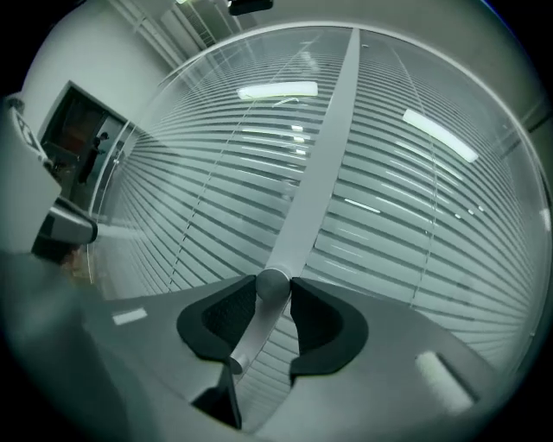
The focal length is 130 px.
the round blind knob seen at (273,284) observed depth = 10.2 cm.
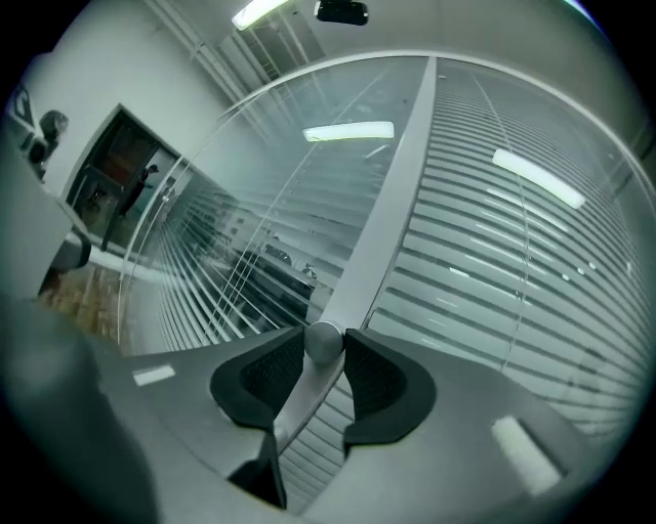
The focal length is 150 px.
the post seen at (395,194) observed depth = 13.3 cm.
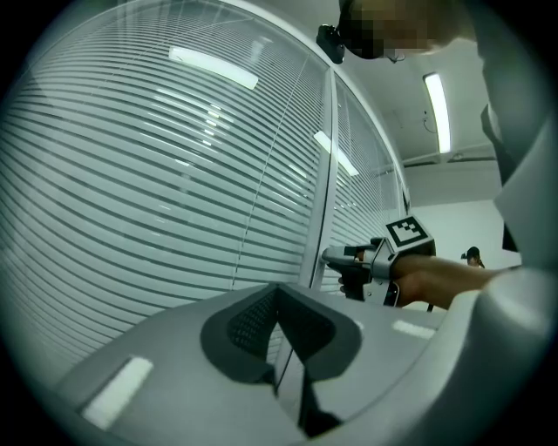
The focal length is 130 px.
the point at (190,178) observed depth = 17.5 cm.
